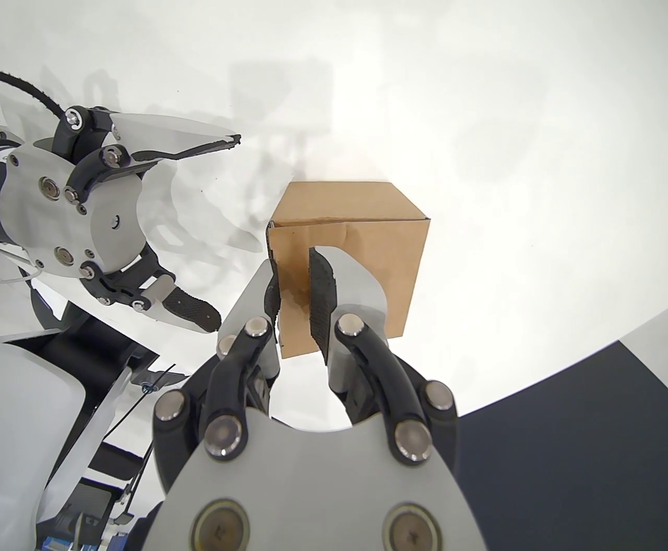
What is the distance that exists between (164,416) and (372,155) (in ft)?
0.624

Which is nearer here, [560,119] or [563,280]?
[560,119]

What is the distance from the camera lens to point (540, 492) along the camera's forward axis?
0.284 metres

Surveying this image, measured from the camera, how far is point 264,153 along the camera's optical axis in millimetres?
186

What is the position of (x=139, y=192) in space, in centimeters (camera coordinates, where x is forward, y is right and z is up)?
(13.7, -10.5, 4.2)

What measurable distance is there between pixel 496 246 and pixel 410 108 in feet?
0.470

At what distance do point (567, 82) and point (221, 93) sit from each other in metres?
0.243

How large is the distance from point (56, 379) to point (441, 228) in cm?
48.9

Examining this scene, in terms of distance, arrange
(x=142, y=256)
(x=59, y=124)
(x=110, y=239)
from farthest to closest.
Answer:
(x=142, y=256) > (x=110, y=239) > (x=59, y=124)

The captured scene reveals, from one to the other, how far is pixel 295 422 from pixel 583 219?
1.423 feet

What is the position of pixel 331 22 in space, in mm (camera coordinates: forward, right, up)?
(145, 5, 152)

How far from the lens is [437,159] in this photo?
18.5 centimetres

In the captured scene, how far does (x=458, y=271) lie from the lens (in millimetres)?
235

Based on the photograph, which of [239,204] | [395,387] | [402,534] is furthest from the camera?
[239,204]

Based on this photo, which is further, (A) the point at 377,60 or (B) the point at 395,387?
(A) the point at 377,60

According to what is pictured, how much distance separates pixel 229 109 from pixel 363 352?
0.185 meters

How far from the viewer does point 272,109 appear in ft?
0.562

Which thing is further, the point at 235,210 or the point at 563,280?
the point at 563,280

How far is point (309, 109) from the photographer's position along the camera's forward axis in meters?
0.171

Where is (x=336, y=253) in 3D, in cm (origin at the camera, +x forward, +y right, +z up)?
(11.3, 0.5, 0.6)

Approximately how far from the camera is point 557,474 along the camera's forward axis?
0.915 ft

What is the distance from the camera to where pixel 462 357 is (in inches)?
11.68

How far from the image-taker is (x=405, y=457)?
53 millimetres
